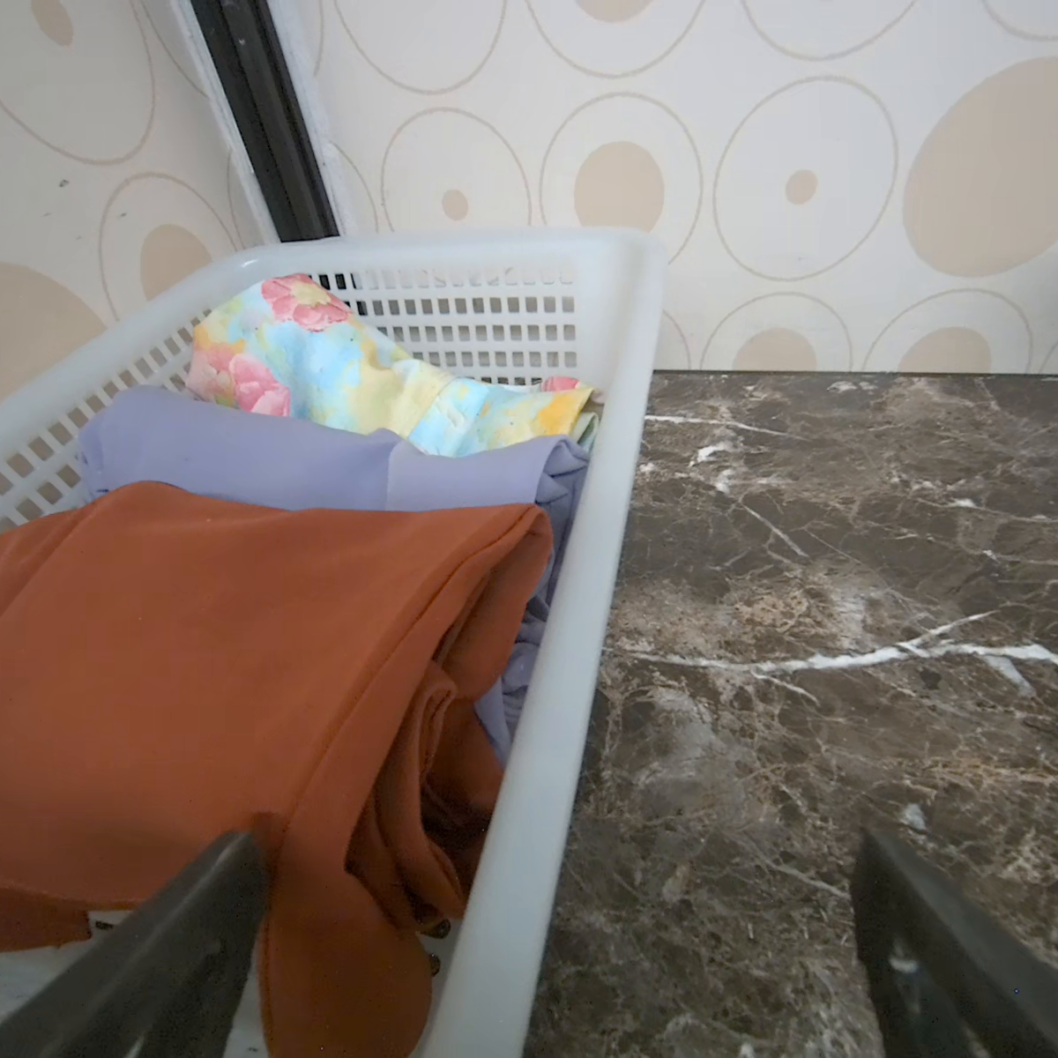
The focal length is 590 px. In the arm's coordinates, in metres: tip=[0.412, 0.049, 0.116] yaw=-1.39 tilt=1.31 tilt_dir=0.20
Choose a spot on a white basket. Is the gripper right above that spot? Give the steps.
White basket: pixel (611, 511)
Going straight down, the gripper lands at: (561, 877)
Error right in the image ~ 0.014 m
Error up in the image ~ 0.083 m
Image right, in the arm's axes = (cos(yaw), sin(yaw)) = (cos(-1.39), sin(-1.39)) = (0.180, -0.984)
Image up, in the arm's axes = (-sin(yaw), cos(yaw)) = (0.984, 0.180)
Move = error right * image right + error up * image up = 0.014 * (0.180, -0.984) + 0.083 * (0.984, 0.180) = (0.084, 0.001) m
New position = tip + move = (0.412, 0.049) + (0.084, 0.001) = (0.496, 0.050) m
Length of the move = sqrt(0.084**2 + 0.001**2) = 0.084 m
Lined up (within 0.02 m)? 0.084 >= 0.02, so no
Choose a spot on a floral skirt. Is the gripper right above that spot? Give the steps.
Floral skirt: pixel (343, 366)
Going straight down, the gripper lands at: (561, 877)
Error right in the image ~ -0.106 m
Error up in the image ~ 0.225 m
Image right, in the arm's axes = (cos(yaw), sin(yaw)) = (cos(-1.39), sin(-1.39)) = (0.180, -0.984)
Image up, in the arm's axes = (-sin(yaw), cos(yaw)) = (0.984, 0.180)
Move = error right * image right + error up * image up = -0.106 * (0.180, -0.984) + 0.225 * (0.984, 0.180) = (0.202, 0.145) m
New position = tip + move = (0.412, 0.049) + (0.202, 0.145) = (0.614, 0.194) m
Length of the move = sqrt(0.202**2 + 0.145**2) = 0.249 m
Lined up (within 0.02 m)? 0.249 >= 0.02, so no
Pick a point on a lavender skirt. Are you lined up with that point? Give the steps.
Lavender skirt: pixel (286, 458)
Going straight down, the gripper lands at: (561, 877)
Error right in the image ~ -0.108 m
Error up in the image ~ 0.152 m
Image right, in the arm's axes = (cos(yaw), sin(yaw)) = (cos(-1.39), sin(-1.39)) = (0.180, -0.984)
Image up, in the arm's axes = (-sin(yaw), cos(yaw)) = (0.984, 0.180)
Move = error right * image right + error up * image up = -0.108 * (0.180, -0.984) + 0.152 * (0.984, 0.180) = (0.130, 0.134) m
New position = tip + move = (0.412, 0.049) + (0.130, 0.134) = (0.542, 0.183) m
Length of the move = sqrt(0.130**2 + 0.134**2) = 0.187 m
Lined up (within 0.02 m)? 0.187 >= 0.02, so no
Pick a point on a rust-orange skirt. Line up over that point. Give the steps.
Rust-orange skirt: pixel (133, 660)
Going straight down, the gripper lands at: (561, 877)
Error right in the image ~ -0.099 m
Error up in the image ~ 0.046 m
Image right, in the arm's axes = (cos(yaw), sin(yaw)) = (cos(-1.39), sin(-1.39)) = (0.180, -0.984)
Image up, in the arm's axes = (-sin(yaw), cos(yaw)) = (0.984, 0.180)
Move = error right * image right + error up * image up = -0.099 * (0.180, -0.984) + 0.046 * (0.984, 0.180) = (0.027, 0.106) m
New position = tip + move = (0.412, 0.049) + (0.027, 0.106) = (0.439, 0.155) m
Length of the move = sqrt(0.027**2 + 0.106**2) = 0.109 m
Lined up before moving (within 0.02 m)? 0.109 >= 0.02, so no
